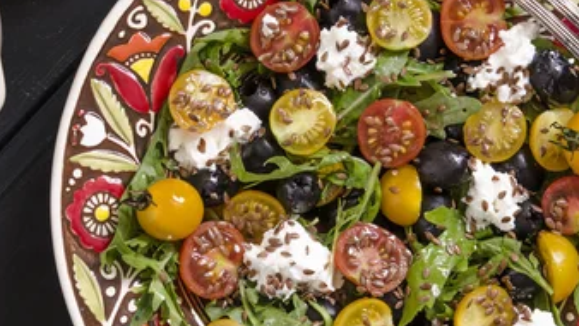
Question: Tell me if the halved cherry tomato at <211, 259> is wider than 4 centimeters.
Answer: No.

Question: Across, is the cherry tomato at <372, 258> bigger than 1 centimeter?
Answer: Yes.

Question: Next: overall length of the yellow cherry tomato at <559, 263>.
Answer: 2.8 centimeters.

